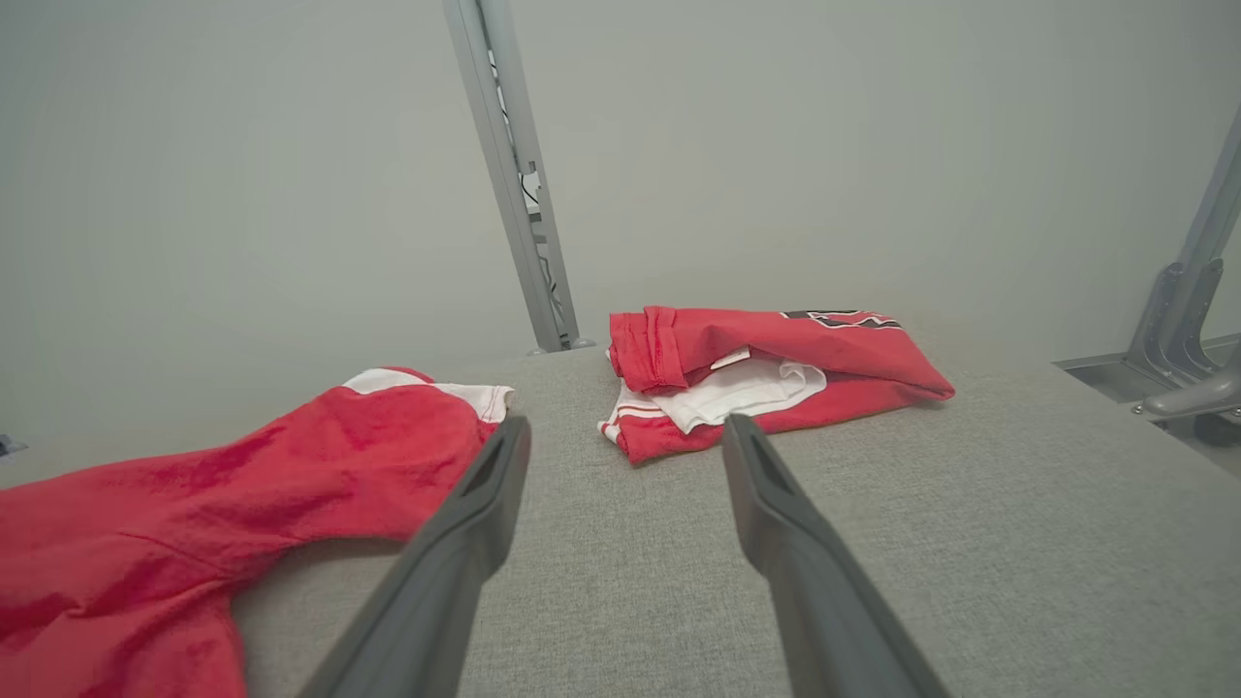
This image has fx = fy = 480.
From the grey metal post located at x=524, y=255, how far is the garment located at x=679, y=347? 433 mm
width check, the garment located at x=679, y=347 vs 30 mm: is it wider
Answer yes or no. Yes
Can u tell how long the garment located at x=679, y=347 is 187 mm
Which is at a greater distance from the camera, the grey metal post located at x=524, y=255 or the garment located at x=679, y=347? The grey metal post
